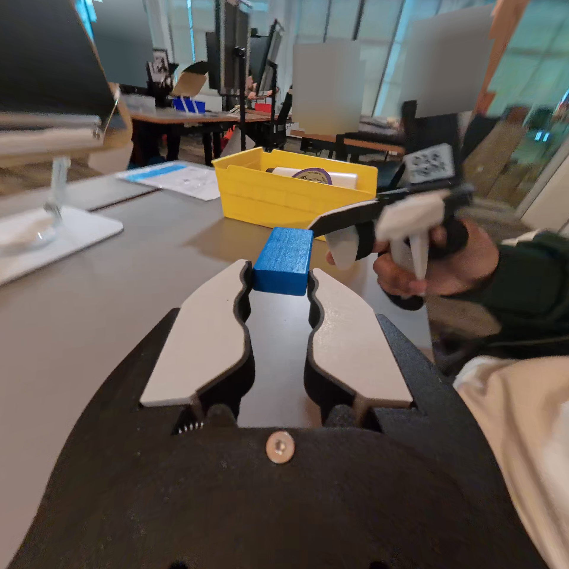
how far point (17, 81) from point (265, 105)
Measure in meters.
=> It's about 4.50 meters.
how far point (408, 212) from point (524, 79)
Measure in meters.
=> It's about 6.34 meters.
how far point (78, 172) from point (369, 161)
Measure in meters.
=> It's about 3.19 meters.
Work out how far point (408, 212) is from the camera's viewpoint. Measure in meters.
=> It's about 0.15 meters away.
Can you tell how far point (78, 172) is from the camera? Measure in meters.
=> It's 2.76 meters away.
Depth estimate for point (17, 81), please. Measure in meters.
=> It's 0.25 meters away.
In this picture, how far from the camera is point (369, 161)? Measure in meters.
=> Around 1.94 meters.
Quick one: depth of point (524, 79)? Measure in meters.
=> Looks like 3.92 meters.
